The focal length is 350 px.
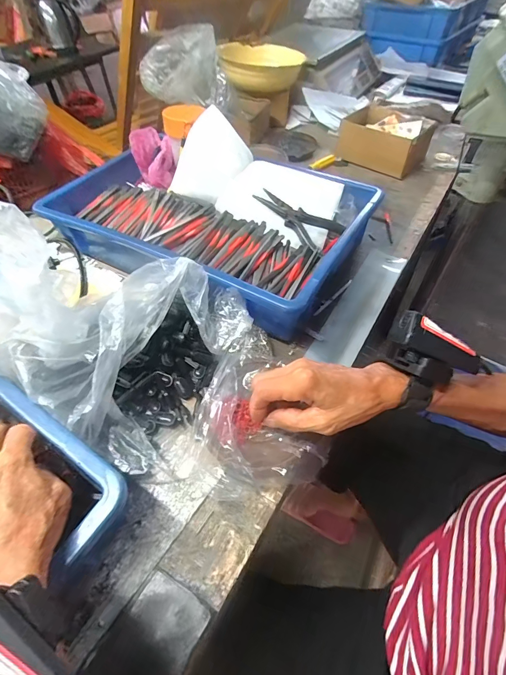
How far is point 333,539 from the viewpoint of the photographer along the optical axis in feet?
2.738

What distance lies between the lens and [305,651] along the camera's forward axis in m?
0.377

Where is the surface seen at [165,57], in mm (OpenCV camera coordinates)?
(-161, -513, 643)

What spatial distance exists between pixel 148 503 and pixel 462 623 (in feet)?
0.849

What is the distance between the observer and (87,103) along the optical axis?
210.1cm

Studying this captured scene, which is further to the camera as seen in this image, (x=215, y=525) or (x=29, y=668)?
(x=215, y=525)

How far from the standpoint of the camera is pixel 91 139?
1113 millimetres

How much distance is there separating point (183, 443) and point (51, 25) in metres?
2.061

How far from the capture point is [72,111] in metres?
2.090

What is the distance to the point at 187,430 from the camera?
35.7 cm

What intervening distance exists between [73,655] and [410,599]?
0.274 m

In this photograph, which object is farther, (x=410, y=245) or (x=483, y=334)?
(x=483, y=334)

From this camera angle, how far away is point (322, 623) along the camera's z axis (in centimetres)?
39.5

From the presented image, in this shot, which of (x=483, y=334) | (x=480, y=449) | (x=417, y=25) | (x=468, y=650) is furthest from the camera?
(x=483, y=334)

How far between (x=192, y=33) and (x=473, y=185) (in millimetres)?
578

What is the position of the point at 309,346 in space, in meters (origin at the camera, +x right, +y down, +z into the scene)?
(0.067, 0.011, 0.418)

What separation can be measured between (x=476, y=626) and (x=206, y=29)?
90.3cm

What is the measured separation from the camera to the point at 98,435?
330mm

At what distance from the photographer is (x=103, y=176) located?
559 millimetres

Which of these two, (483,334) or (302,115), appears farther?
(483,334)

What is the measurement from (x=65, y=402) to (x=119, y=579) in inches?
5.92

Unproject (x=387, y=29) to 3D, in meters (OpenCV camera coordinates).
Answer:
(0.409, -0.931, 1.060)

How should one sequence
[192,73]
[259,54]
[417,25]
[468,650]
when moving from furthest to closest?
[417,25], [259,54], [192,73], [468,650]
